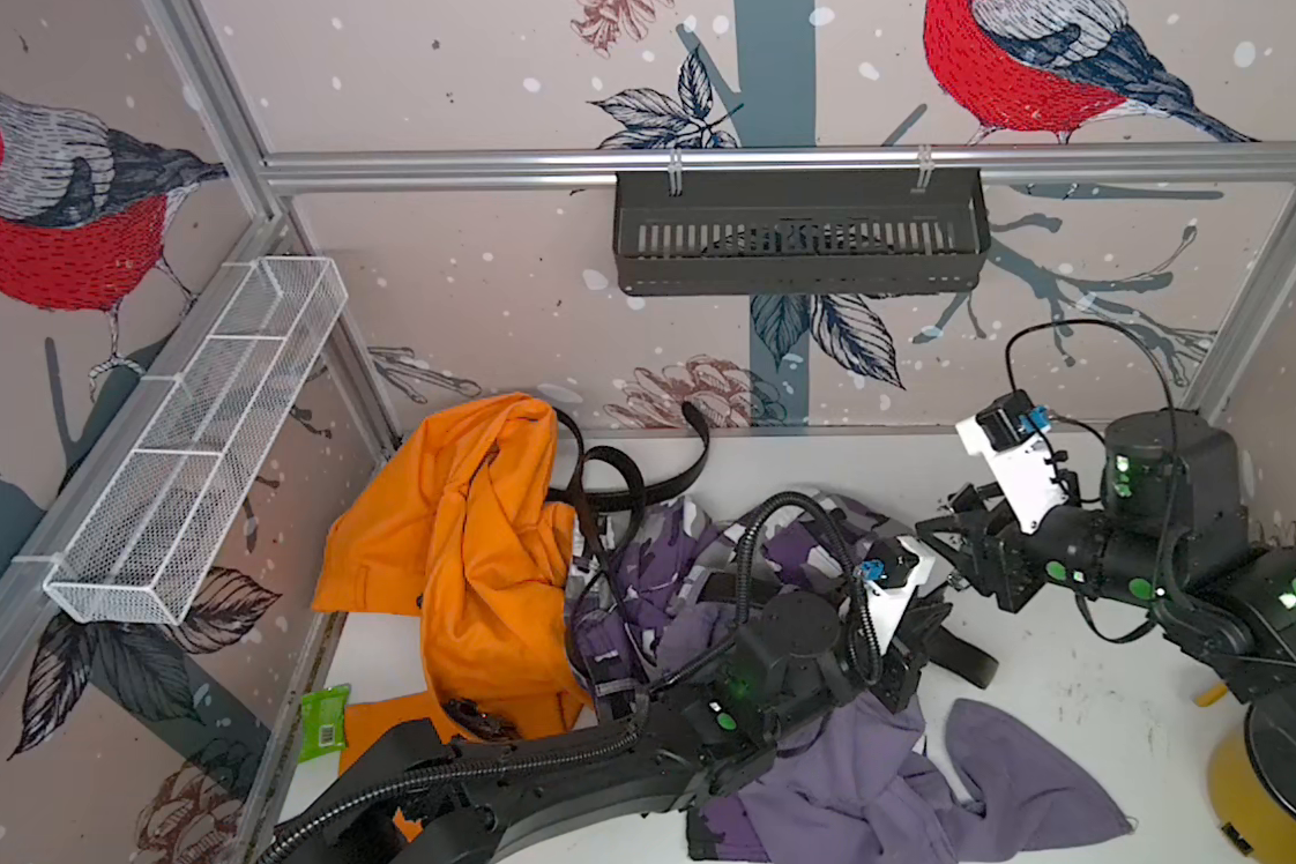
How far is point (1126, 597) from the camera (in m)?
0.54
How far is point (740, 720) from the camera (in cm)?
63.5
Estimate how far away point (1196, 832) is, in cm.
86.2
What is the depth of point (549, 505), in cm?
104.1
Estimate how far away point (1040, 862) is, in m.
0.85
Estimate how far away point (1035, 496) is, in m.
0.58
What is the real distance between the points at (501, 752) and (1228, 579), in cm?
43.6
